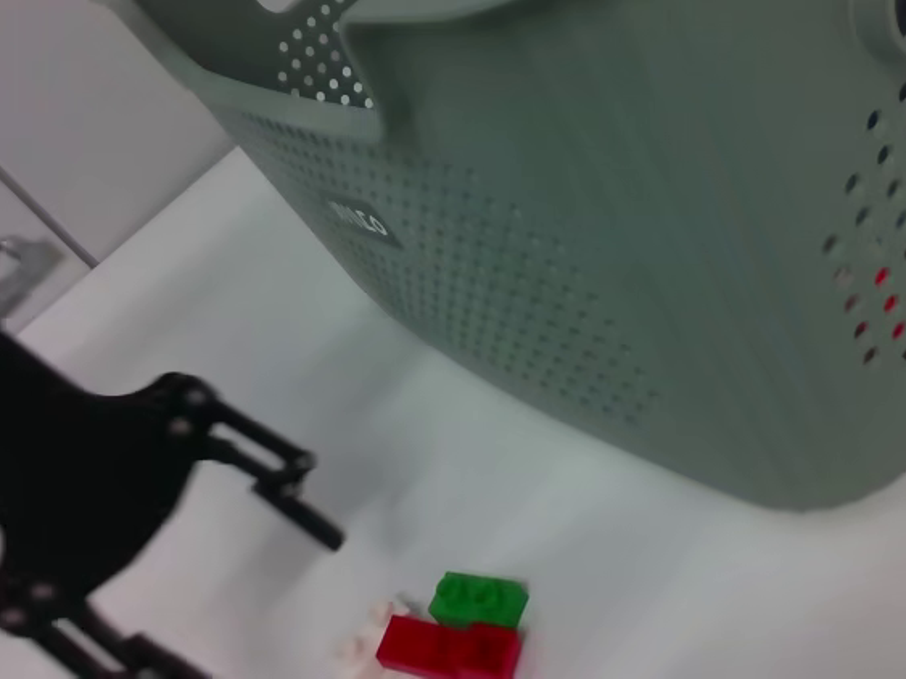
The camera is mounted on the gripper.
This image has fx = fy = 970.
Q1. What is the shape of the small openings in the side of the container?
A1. Small and round

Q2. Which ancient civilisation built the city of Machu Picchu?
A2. The Inca civilisation

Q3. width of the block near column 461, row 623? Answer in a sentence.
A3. I'd estimate 16 mm.

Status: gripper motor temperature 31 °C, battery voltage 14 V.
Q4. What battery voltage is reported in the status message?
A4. The reported battery voltage is 14 V.

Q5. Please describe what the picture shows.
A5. The picture shows a large grey-green perforated basket on a white surface, with green, red and white toy bricks nearby and a black gripper at the left edge.

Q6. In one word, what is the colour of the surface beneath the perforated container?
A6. White

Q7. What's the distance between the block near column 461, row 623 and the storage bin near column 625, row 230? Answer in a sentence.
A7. I get 170 mm.

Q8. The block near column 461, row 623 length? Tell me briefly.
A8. Around 33 mm, longest side.

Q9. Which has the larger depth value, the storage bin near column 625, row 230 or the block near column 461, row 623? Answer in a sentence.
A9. The block is more distant.

